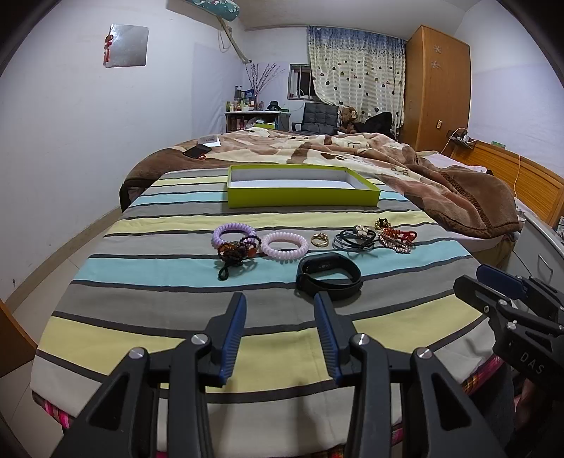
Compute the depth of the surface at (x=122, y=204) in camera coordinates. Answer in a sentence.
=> Along the camera's viewing axis, the surface at (x=122, y=204) is 82.7 centimetres out.
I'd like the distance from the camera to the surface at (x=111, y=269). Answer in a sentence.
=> In camera coordinates, the surface at (x=111, y=269) has a depth of 19.5 centimetres.
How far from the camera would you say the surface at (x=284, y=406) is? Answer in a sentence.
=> The surface at (x=284, y=406) lies at roughly 10.7 centimetres from the camera.
